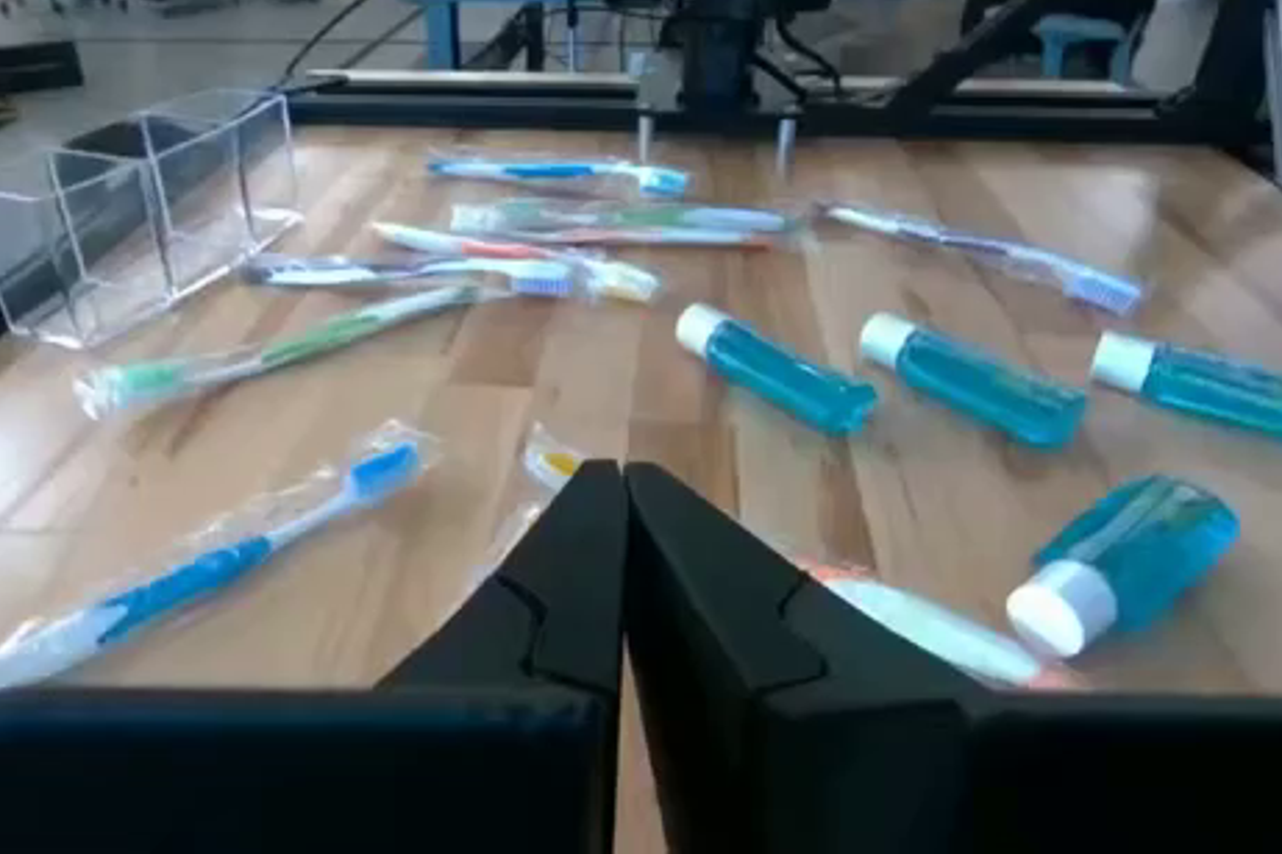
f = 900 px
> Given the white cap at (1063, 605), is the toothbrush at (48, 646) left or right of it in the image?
Left
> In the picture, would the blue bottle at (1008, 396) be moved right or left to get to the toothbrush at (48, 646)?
Left
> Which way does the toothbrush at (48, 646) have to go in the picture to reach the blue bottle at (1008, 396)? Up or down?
Up
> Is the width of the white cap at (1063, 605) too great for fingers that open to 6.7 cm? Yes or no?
No
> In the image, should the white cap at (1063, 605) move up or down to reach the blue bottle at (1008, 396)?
Up
